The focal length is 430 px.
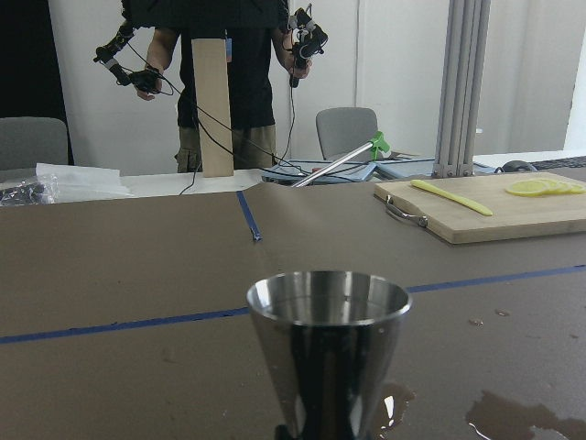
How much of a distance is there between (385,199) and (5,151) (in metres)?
2.075

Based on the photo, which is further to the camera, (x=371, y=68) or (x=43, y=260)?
(x=371, y=68)

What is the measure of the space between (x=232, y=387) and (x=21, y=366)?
150 millimetres

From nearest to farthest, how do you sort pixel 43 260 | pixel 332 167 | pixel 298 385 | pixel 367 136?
pixel 298 385
pixel 43 260
pixel 332 167
pixel 367 136

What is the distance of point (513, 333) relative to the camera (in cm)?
31.7

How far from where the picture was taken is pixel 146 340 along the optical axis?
0.317m

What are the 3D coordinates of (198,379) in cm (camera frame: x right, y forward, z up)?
(-6.2, 27.5, -10.2)

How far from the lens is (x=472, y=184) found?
672 millimetres

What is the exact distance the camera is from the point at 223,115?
4.146ft

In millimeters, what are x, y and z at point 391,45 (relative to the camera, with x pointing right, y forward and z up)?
(599, 2608, 1084)

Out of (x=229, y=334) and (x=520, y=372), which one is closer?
(x=520, y=372)

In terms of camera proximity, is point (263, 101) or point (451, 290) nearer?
point (451, 290)

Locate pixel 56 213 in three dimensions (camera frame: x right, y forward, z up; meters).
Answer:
(-0.349, 0.626, 0.014)

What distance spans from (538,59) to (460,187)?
2.371 meters

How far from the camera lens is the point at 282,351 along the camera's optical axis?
15.5 centimetres

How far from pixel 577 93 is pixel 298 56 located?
1.841m

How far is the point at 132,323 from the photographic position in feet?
1.119

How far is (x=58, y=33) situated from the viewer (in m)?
2.223

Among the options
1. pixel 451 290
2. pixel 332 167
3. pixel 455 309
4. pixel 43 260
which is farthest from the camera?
pixel 332 167

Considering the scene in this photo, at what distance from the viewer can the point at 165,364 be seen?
290 millimetres

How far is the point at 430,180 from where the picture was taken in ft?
2.324

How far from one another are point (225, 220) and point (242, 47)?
43.15 inches

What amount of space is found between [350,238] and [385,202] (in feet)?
0.551
